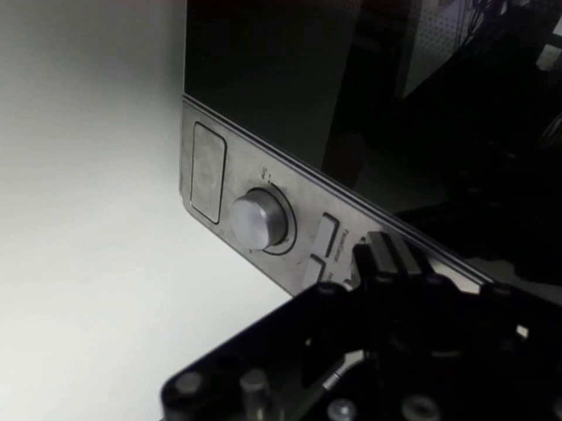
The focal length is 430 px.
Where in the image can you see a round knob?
(259, 220)

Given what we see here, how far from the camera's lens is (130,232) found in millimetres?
291

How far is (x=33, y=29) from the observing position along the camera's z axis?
18.7 cm

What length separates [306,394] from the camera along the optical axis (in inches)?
4.38

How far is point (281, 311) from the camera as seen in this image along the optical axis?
11.1 centimetres

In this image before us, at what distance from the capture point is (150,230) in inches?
11.96

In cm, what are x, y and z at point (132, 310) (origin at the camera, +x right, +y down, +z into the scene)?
(-11.1, 7.6, 33.5)

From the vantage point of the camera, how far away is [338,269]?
0.664ft

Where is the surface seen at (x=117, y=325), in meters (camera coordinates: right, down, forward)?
(-0.121, 0.086, 0.331)

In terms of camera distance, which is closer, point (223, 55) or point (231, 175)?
point (223, 55)

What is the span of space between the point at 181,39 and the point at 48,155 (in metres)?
0.092

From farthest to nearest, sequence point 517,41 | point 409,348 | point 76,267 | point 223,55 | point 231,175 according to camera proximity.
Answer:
1. point 76,267
2. point 231,175
3. point 223,55
4. point 517,41
5. point 409,348

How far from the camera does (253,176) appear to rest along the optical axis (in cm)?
22.5

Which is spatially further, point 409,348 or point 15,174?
point 15,174

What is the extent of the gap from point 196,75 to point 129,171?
74 mm

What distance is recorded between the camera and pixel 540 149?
0.126 metres

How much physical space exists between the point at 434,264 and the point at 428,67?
7.4 centimetres

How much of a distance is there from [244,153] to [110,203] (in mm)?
95
